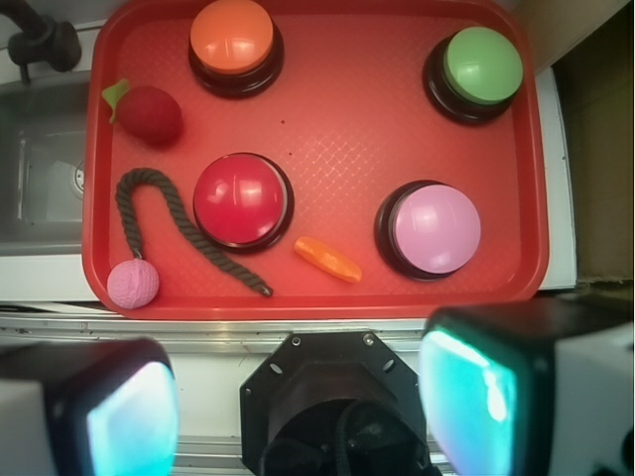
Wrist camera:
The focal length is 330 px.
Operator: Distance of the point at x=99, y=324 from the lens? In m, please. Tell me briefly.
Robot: Maybe 0.283 m.
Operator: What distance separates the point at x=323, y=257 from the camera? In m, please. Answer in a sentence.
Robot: Its depth is about 0.271 m.
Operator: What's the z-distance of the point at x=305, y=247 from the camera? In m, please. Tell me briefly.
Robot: 0.270 m.
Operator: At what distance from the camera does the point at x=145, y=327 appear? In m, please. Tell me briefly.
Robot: 0.283 m or so.
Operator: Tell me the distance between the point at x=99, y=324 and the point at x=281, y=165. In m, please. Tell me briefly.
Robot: Just about 0.216 m.
